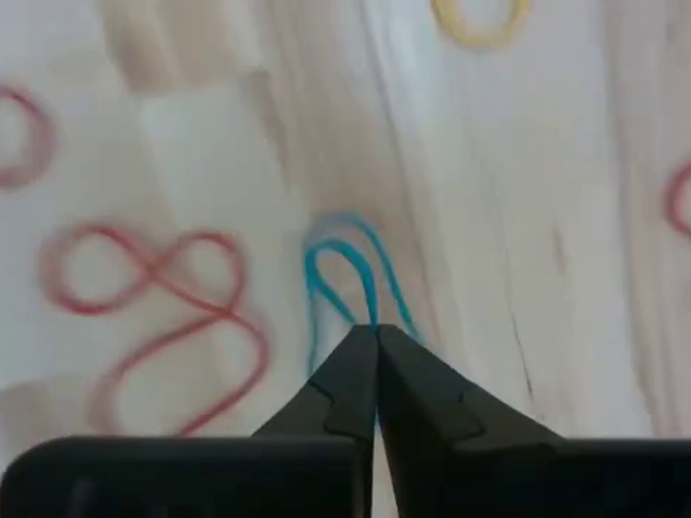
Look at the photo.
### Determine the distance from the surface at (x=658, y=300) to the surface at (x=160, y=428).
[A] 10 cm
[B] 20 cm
B

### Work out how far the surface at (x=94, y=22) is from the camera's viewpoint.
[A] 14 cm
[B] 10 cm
A

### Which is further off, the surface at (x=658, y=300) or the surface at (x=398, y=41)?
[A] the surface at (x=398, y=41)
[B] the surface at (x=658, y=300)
B

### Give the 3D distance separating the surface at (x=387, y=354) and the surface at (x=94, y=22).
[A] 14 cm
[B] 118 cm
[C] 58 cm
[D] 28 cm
A

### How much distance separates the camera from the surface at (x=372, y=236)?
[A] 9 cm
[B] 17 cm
B

